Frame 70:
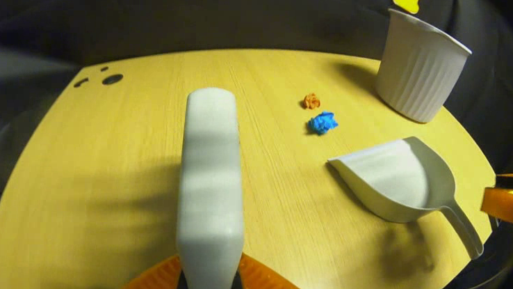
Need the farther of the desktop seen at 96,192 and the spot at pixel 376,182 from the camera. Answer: The spot at pixel 376,182.
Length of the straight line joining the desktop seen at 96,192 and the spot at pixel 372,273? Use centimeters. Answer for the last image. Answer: About 37.9 centimetres.
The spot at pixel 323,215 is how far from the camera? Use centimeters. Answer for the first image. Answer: 25.9 centimetres or so.
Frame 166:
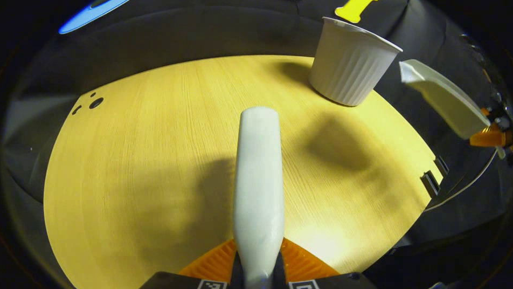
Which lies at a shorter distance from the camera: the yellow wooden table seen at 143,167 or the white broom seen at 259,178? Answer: The white broom is closer.
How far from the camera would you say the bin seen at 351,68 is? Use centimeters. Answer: Looks like 32.4 centimetres.
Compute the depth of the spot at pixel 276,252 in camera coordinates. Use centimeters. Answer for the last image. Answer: Approximately 9.4 centimetres.
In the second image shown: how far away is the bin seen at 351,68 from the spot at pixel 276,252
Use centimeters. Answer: 42.4 centimetres or so.
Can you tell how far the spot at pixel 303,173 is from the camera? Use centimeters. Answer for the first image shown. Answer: Its depth is about 30.3 centimetres.
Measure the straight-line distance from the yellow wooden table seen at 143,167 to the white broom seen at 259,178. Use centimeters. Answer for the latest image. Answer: 22.6 centimetres or so.
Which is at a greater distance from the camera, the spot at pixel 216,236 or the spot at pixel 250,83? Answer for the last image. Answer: The spot at pixel 250,83, by depth.
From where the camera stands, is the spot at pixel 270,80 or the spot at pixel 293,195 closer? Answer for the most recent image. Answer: The spot at pixel 293,195, it seems.
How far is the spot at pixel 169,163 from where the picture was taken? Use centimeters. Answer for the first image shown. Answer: Roughly 28.4 centimetres from the viewpoint.
